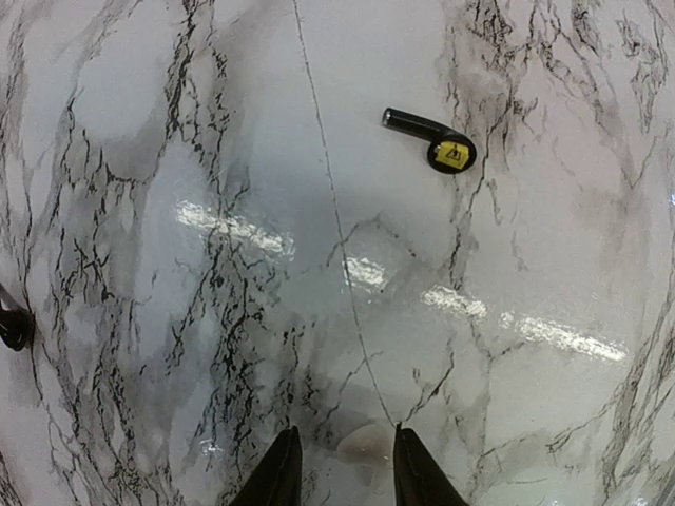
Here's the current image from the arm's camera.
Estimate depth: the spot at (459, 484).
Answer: The spot at (459, 484) is at a depth of 11.6 cm.
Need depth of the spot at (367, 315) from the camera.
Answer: Looking through the camera, the spot at (367, 315) is about 11.2 cm away.
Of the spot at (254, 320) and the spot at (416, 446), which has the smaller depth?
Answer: Weighing the spot at (254, 320) against the spot at (416, 446) for camera distance, the nearer is the spot at (416, 446).
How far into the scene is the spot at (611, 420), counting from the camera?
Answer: The spot at (611, 420) sits 12.1 cm from the camera.
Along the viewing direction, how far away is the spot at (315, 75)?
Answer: The spot at (315, 75) has a depth from the camera of 10.9 cm.
